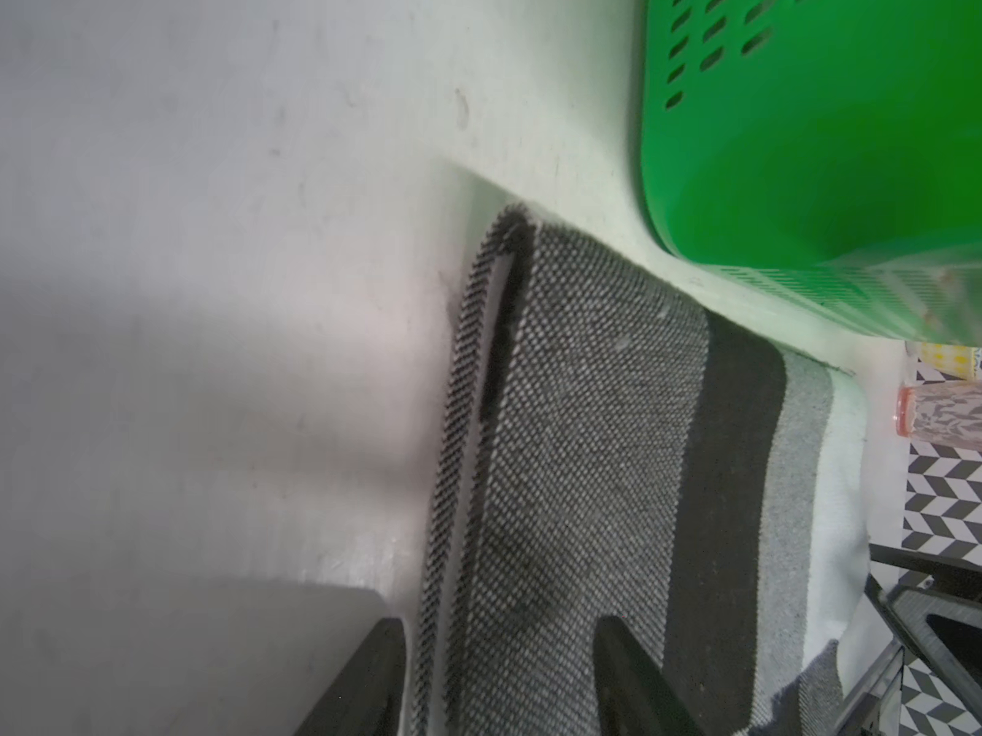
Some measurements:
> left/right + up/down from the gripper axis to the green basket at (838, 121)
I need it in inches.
3.4 right, then 3.8 up
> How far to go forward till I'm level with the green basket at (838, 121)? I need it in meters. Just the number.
0.048
